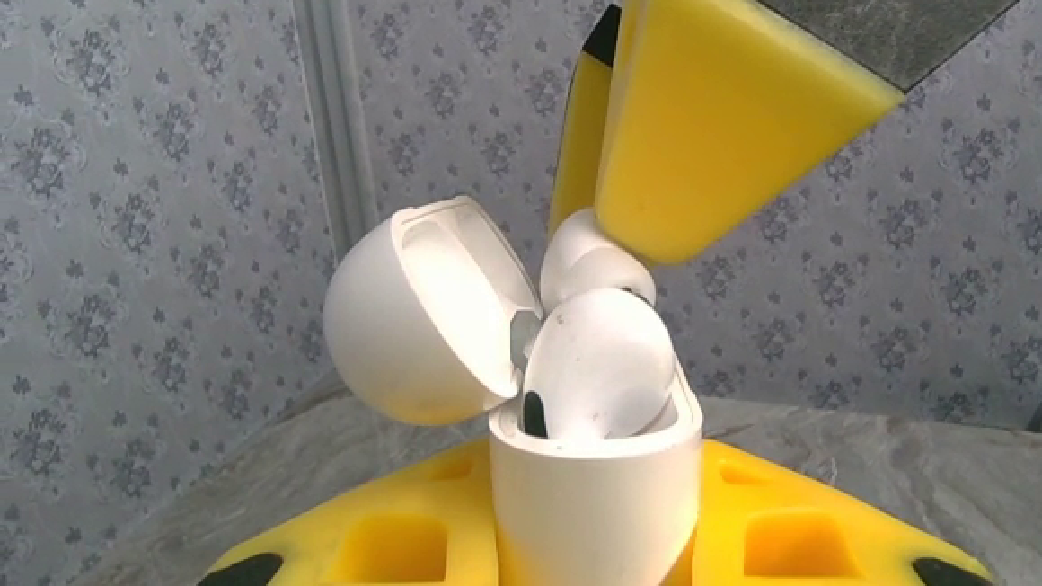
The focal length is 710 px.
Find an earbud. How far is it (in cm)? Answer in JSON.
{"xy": [600, 362], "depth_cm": 6.8}
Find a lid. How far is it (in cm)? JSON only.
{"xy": [428, 292], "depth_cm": 6.4}
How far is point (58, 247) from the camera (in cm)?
51.7
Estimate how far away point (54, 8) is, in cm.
51.1
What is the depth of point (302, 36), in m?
0.757
